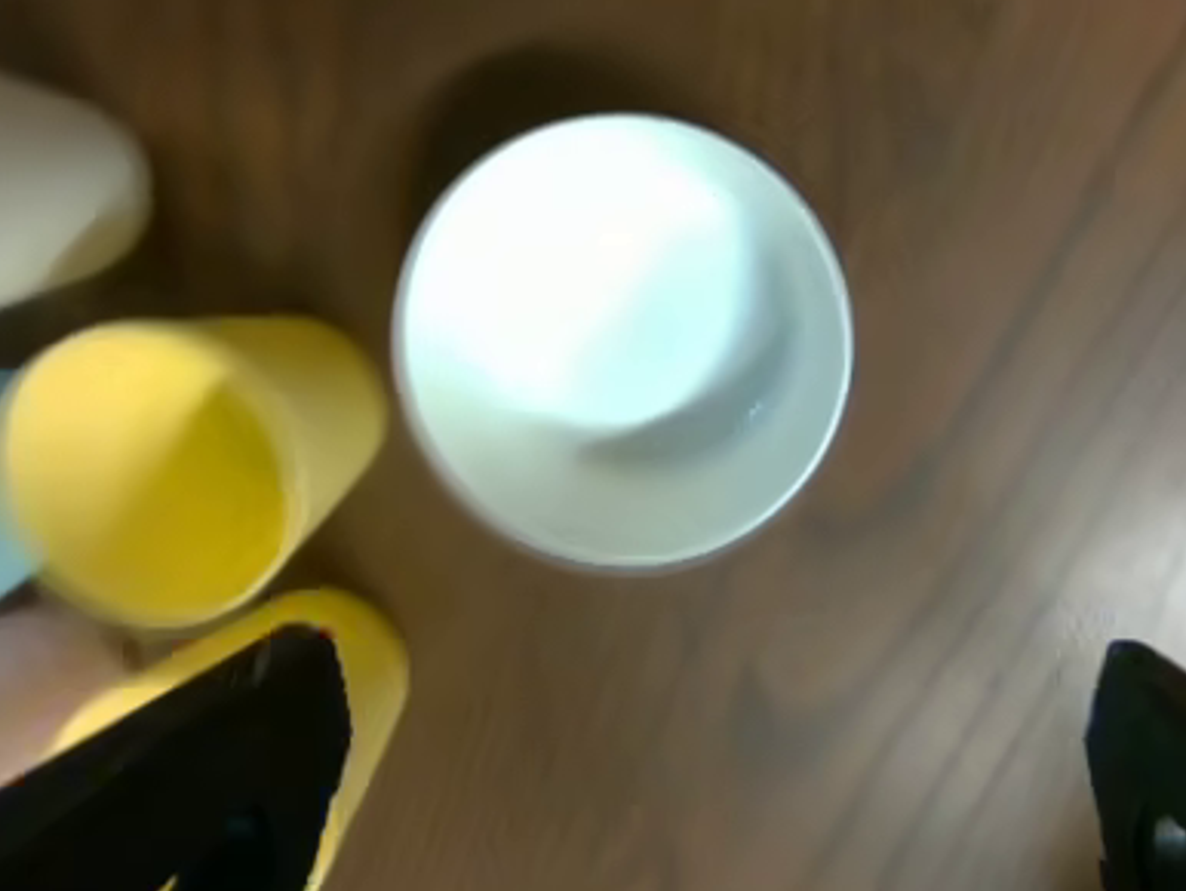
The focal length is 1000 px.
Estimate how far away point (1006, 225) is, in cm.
28.5
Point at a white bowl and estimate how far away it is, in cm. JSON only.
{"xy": [622, 333], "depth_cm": 29.9}
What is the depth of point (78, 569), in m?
0.25
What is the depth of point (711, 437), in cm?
30.0
